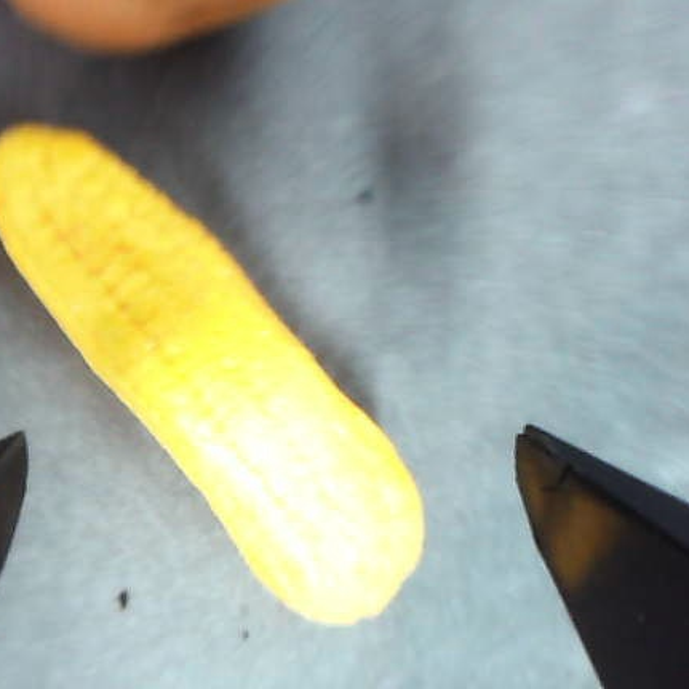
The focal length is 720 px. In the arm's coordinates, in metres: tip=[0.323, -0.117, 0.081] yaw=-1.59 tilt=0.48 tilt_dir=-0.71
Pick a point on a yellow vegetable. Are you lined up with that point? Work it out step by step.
Yellow vegetable: pixel (310, 489)
Where the gripper would land: (240, 432)
Offset right in the picture ~ 0.016 m
Offset up in the picture ~ -0.013 m
Picture right, in the arm's axes = (cos(yaw), sin(yaw)) = (cos(-1.59), sin(-1.59)) = (-0.019, -1.000)
Picture up, in the arm's axes = (-sin(yaw), cos(yaw)) = (1.000, -0.019)
Move = offset right * picture right + offset up * picture up = 0.016 * (-0.019, -1.000) + (-0.013) * (1.000, -0.019) = (-0.013, -0.016) m
Goal = tip + move = (0.323, -0.117) + (-0.013, -0.016) = (0.310, -0.133) m
Length of the move = sqrt((-0.013)**2 + (-0.016)**2) = 0.021 m
Lined up (within 0.02 m)? 0.021 >= 0.02, so no
